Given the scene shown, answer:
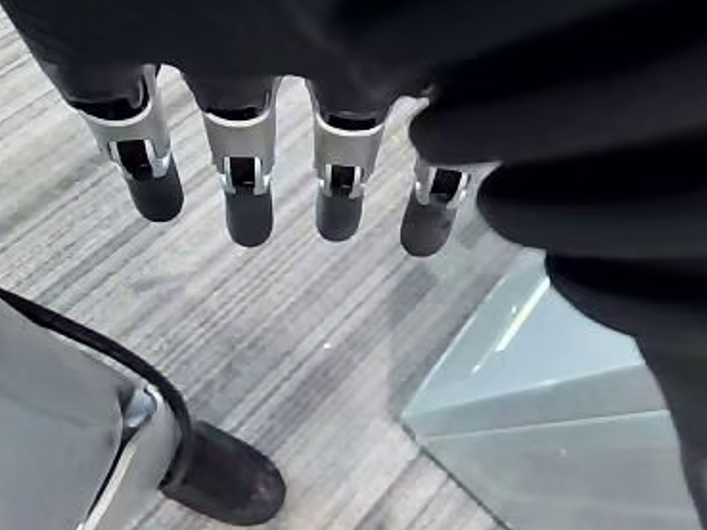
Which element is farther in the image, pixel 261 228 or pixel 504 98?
pixel 261 228

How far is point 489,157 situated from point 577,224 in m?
0.013

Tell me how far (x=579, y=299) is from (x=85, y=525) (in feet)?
0.603

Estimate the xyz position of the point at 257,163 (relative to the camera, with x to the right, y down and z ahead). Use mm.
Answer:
(-30, -31, 183)

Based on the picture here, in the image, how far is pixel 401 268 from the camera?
0.586 metres

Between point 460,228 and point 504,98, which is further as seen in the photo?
point 460,228

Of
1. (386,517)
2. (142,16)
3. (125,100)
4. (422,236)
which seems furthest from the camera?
(386,517)

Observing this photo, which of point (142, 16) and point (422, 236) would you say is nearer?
point (142, 16)

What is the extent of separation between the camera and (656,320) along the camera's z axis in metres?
0.064

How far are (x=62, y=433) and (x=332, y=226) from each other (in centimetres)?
10.3

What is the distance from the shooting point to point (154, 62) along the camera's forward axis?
3.45 inches

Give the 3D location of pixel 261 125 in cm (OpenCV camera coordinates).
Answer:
(-2.6, -4.0, 17.1)

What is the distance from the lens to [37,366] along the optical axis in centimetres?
15.2

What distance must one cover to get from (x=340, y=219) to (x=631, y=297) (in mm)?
136

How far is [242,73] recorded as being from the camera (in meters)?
0.085

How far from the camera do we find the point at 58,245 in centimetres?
53.7

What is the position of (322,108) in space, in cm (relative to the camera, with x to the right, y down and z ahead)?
(-0.8, -3.9, 14.8)

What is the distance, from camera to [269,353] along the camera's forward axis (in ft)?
1.763

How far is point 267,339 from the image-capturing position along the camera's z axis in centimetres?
54.1

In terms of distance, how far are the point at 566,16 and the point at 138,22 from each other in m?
0.055

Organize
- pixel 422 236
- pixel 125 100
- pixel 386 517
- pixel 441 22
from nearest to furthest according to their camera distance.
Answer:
pixel 441 22 → pixel 125 100 → pixel 422 236 → pixel 386 517

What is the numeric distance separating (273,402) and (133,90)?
16.95 inches

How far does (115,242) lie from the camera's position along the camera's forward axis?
0.544 metres
